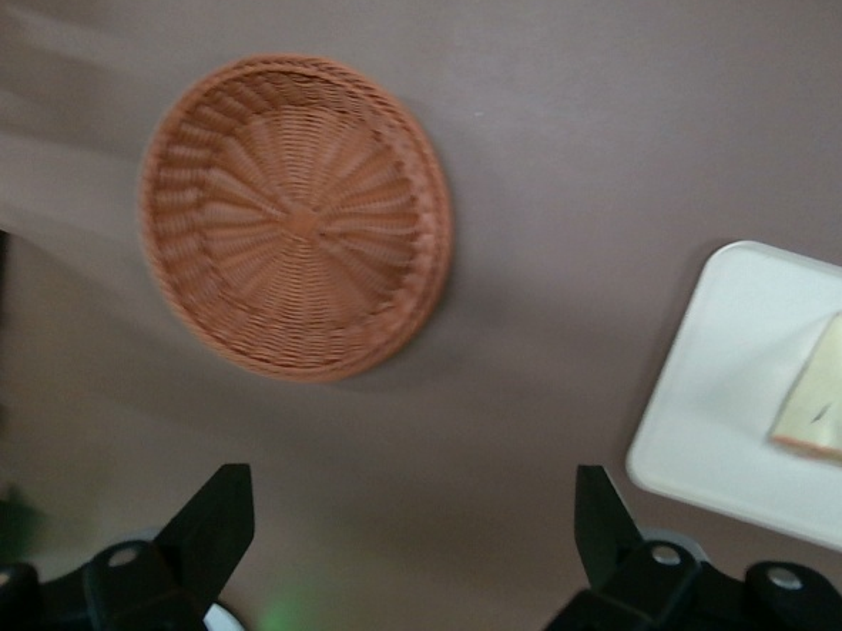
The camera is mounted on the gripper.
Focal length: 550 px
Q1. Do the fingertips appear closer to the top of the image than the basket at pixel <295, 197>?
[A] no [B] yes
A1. [A]

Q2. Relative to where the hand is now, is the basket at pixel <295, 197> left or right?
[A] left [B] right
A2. [A]

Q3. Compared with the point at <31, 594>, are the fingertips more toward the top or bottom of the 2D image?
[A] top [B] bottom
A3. [A]

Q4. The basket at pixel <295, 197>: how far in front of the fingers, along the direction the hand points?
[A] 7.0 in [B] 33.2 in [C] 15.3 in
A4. [C]

